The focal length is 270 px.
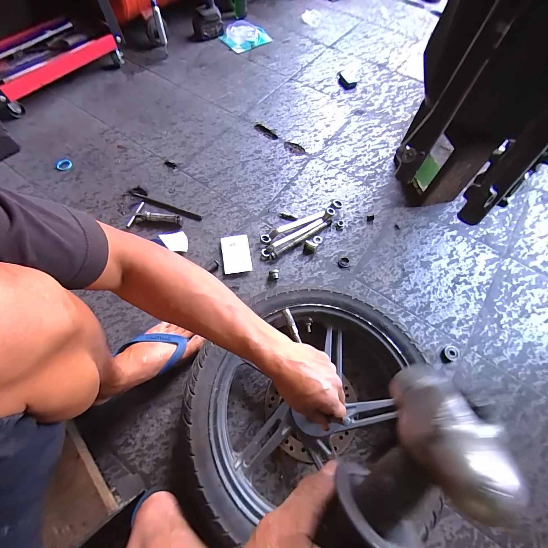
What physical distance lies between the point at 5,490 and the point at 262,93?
1.139 metres

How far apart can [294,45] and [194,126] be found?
0.589 metres

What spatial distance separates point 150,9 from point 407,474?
4.852 feet

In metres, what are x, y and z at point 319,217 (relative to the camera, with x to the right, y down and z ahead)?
(0.123, -0.154, 0.741)

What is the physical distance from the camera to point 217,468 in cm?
43.4

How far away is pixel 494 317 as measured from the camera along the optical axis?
0.642 metres

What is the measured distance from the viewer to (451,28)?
53.2 centimetres

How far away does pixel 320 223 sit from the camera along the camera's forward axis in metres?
0.734

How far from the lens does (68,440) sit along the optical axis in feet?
1.398

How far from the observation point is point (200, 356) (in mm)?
504

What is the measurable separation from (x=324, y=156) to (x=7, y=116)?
1036 mm

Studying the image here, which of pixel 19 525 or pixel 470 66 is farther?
pixel 470 66

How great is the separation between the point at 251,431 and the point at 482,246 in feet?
2.407

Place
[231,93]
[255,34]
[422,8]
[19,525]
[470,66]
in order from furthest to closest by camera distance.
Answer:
1. [422,8]
2. [255,34]
3. [231,93]
4. [470,66]
5. [19,525]

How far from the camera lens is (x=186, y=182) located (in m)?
0.799

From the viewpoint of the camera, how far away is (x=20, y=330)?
0.168 metres

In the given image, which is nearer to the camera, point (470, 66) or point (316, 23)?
point (470, 66)

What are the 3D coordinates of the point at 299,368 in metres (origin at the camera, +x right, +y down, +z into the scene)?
(0.034, 0.126, 0.362)

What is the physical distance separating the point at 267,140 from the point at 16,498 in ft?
3.038

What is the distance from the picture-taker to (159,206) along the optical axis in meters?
0.749

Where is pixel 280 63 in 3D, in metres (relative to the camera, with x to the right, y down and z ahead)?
(0.026, -0.798, 1.029)

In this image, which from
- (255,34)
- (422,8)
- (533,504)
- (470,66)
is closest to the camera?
(470,66)

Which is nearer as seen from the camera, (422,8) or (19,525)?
(19,525)
